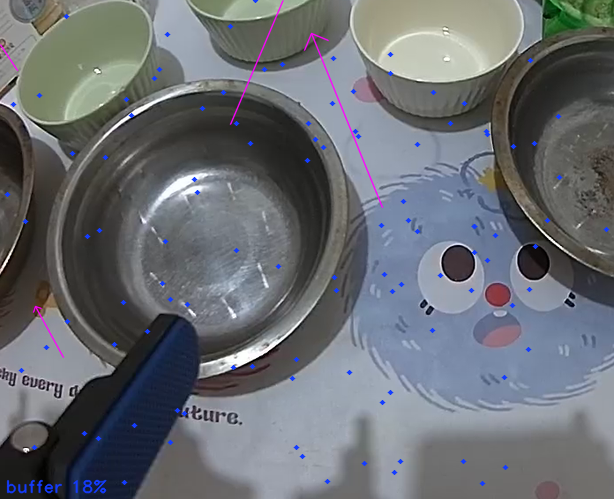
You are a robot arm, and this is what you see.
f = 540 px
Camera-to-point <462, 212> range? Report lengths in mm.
323 mm.

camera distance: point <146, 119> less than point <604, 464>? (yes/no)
No.

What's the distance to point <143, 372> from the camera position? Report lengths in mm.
93 mm.

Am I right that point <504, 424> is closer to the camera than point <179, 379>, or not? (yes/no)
No.

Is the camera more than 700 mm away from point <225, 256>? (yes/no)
No.

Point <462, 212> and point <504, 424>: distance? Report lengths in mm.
131 mm.

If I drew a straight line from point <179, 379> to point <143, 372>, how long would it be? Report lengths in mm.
13 mm.

